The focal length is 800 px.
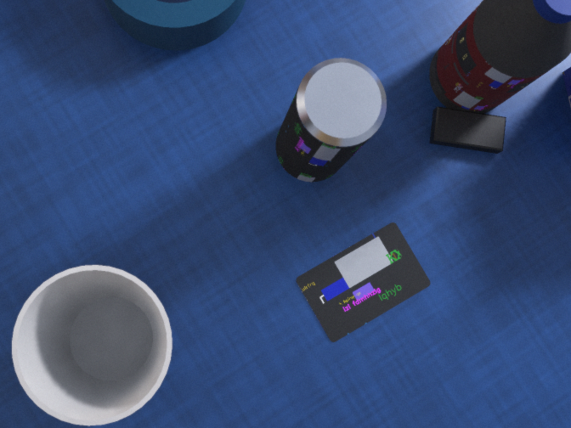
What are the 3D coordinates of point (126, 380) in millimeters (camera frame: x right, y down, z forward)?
(-109, 115, 543)

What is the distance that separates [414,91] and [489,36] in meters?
0.12

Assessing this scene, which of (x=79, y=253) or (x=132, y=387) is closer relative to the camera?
(x=132, y=387)

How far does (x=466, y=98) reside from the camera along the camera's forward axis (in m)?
0.58

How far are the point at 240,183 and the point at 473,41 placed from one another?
19.0 cm

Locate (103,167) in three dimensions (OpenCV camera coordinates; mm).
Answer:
(-133, -34, 576)

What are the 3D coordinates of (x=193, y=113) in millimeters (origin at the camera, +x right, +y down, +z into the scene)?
(-68, -75, 588)

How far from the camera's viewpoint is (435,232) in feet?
1.96

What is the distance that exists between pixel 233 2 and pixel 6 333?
0.28 m

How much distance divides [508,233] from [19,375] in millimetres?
362

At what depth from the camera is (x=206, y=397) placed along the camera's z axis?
56.4 cm

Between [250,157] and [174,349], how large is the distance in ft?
0.49

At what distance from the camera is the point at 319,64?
18.38 inches

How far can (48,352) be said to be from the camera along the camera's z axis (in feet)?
1.66

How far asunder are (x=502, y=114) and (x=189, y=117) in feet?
0.78

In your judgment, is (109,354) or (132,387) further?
(109,354)

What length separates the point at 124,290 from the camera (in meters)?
0.52

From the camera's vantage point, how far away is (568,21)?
46.4cm

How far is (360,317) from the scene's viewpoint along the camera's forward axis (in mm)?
582

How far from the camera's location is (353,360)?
579 mm
